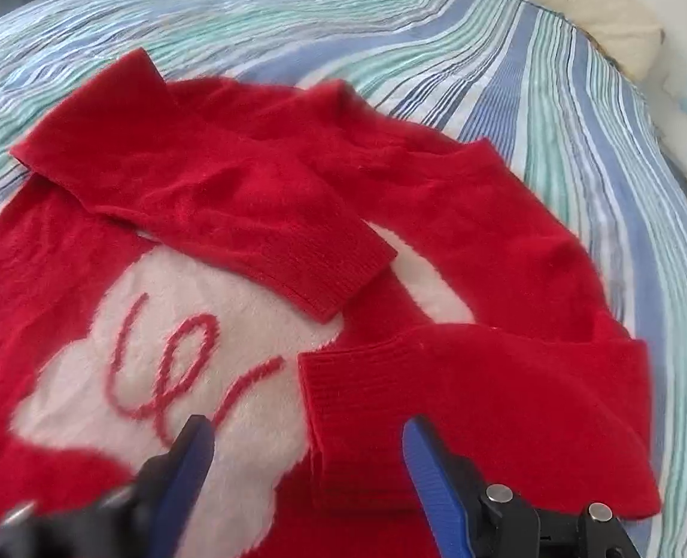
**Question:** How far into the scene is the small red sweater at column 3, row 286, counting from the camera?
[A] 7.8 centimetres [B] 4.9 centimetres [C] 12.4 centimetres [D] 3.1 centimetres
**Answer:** C

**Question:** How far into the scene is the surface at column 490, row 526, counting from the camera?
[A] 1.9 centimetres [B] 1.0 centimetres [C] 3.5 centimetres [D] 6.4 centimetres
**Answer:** D

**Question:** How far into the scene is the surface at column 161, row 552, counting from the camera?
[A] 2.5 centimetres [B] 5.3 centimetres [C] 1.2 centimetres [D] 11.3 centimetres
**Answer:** B

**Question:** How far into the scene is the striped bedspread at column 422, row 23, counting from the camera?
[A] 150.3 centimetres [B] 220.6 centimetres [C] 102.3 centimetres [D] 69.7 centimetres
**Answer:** D

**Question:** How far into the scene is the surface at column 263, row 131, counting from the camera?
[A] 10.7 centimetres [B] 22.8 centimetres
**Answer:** B

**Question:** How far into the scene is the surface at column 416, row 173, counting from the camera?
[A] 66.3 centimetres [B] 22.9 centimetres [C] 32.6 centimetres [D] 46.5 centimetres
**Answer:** B

